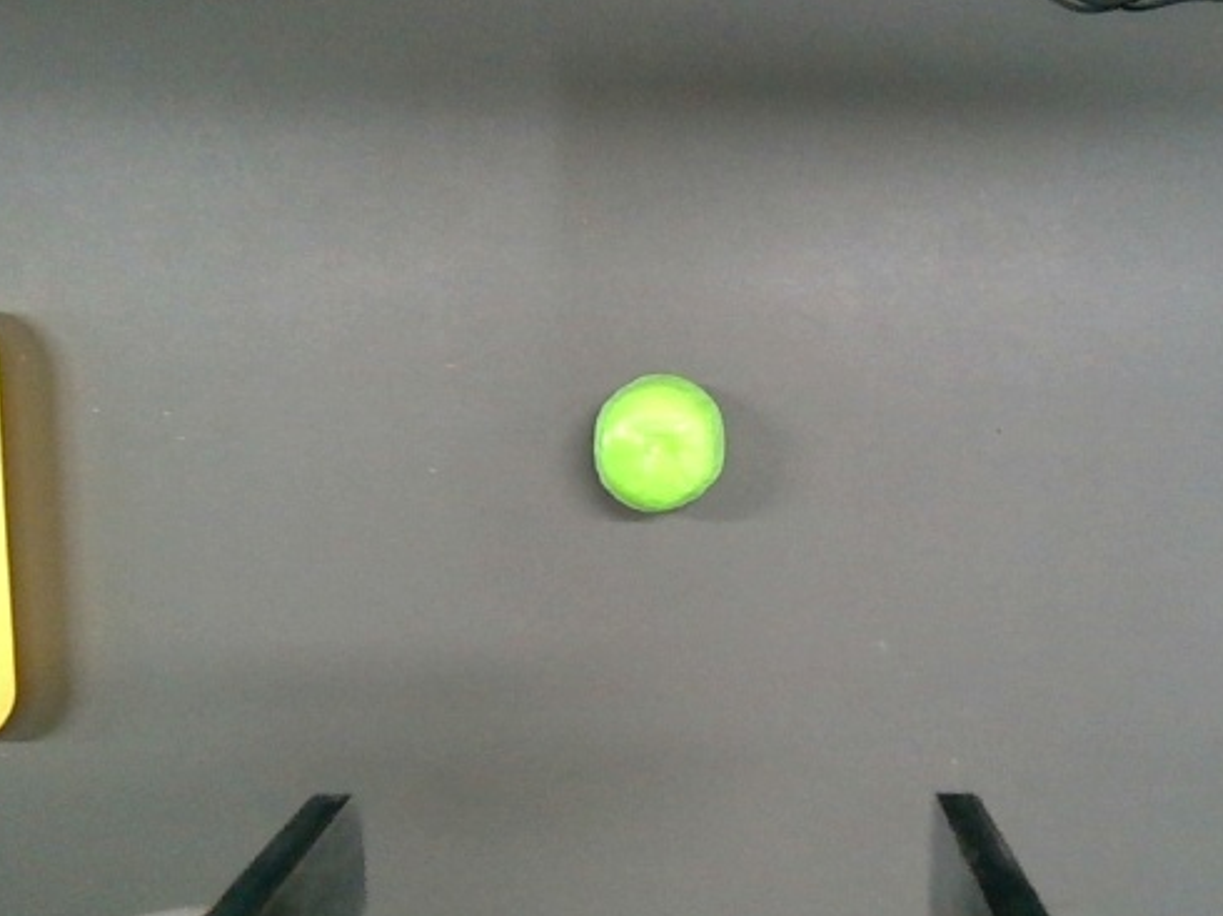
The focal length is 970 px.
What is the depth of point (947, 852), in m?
0.14
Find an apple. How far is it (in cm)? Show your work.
Location: (662, 443)
Opposite edges: (658, 375), (658, 512)
Span in the image = 512 − 375 = 137 px
True span ≈ 7.2 cm
Distance from the camera = focal length × true span ÷ span in the image = 970 × 7.2 ÷ 137 = 51.0 cm
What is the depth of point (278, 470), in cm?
58.1
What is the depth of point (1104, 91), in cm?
55.4
